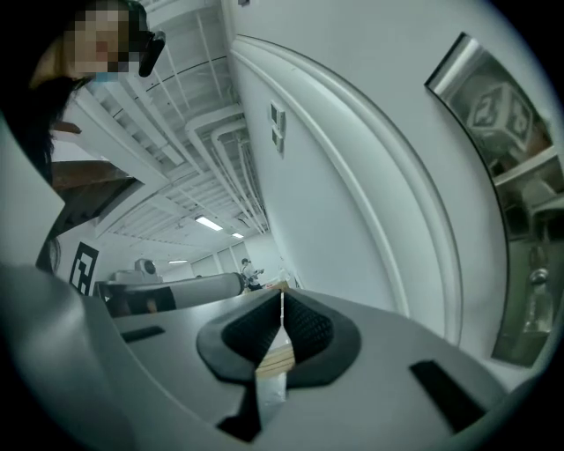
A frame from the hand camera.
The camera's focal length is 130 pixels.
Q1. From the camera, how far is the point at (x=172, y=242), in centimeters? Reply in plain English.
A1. The camera is separated from the point at (x=172, y=242) by 244.7 centimeters.

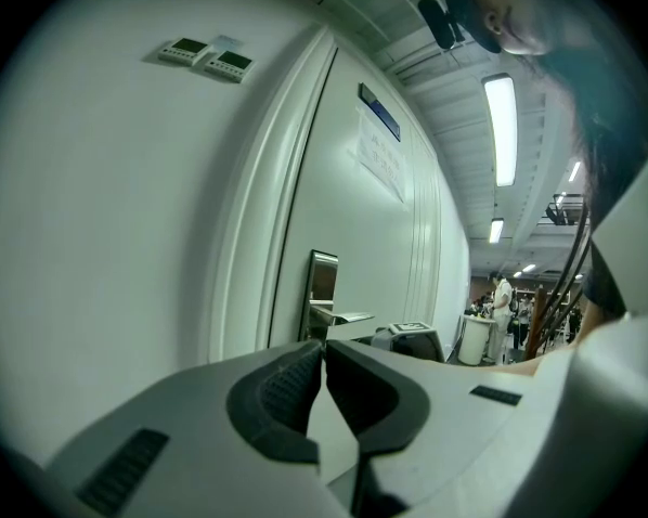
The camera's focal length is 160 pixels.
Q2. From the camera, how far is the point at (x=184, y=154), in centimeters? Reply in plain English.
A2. The camera is separated from the point at (x=184, y=154) by 17.5 centimeters.

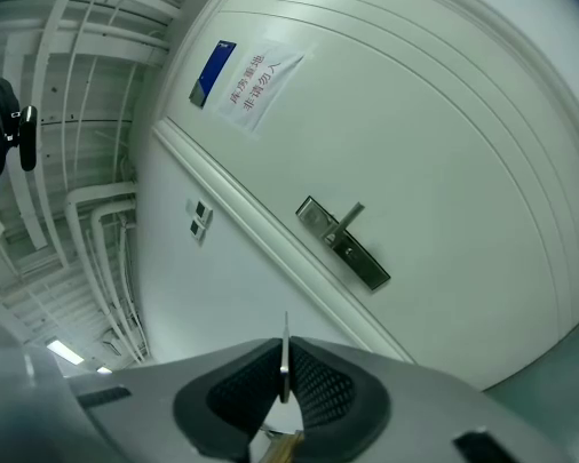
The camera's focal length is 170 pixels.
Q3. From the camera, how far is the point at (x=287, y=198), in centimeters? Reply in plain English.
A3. The camera is separated from the point at (x=287, y=198) by 52.9 centimeters.

